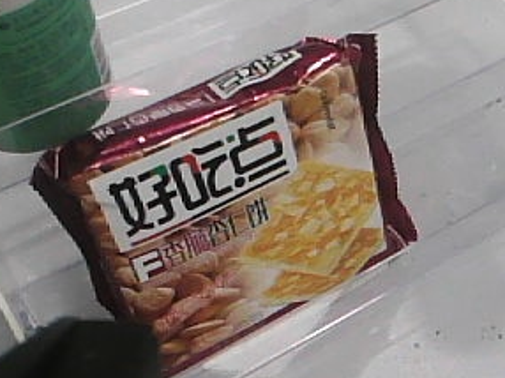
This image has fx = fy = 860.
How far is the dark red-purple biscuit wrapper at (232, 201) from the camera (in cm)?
35.8
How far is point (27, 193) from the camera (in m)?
0.469
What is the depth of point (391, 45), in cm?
54.7
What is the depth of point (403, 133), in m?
0.500
